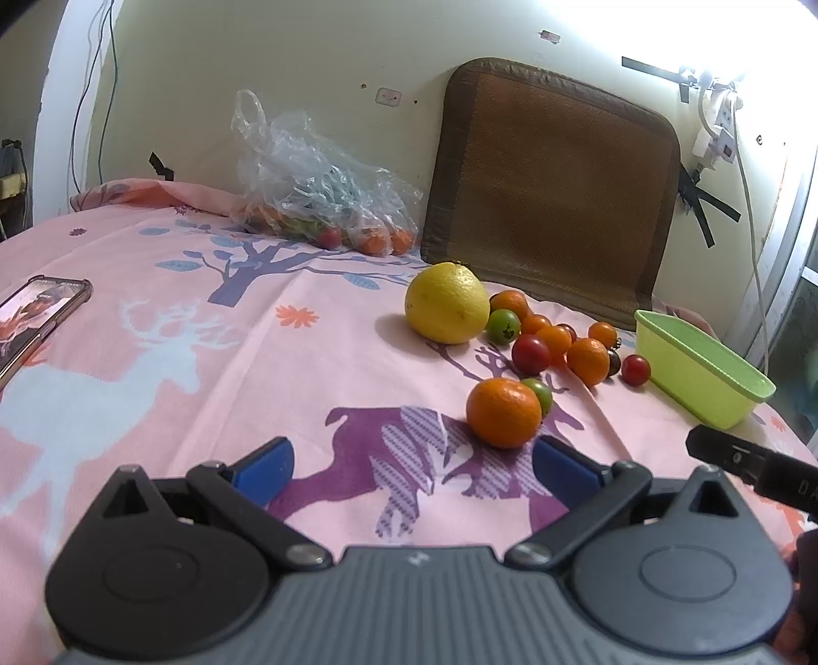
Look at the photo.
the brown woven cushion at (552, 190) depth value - 18.8 in.
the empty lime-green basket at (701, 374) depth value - 10.8 in.
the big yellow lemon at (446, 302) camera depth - 10.2 in.
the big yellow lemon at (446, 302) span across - 2.4 in.
